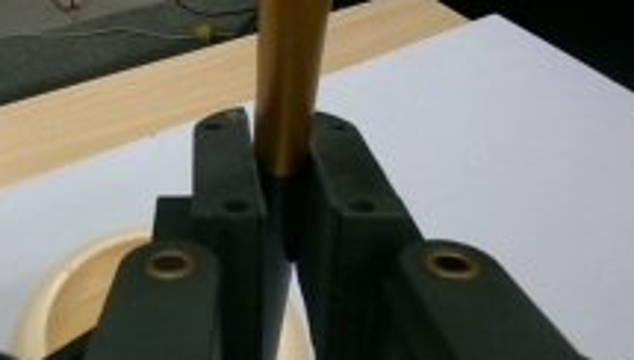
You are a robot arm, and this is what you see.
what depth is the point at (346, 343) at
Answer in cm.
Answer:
approx. 8.7 centimeters
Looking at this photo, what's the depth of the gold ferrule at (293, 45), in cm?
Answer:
approx. 8.6 centimeters
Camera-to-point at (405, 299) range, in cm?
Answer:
approx. 7.3 centimeters
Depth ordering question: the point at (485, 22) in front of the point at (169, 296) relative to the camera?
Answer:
no
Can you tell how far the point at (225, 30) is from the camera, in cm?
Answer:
approx. 176.3 centimeters
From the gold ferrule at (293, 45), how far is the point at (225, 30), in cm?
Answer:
approx. 174.3 centimeters
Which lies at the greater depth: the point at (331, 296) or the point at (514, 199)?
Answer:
the point at (514, 199)
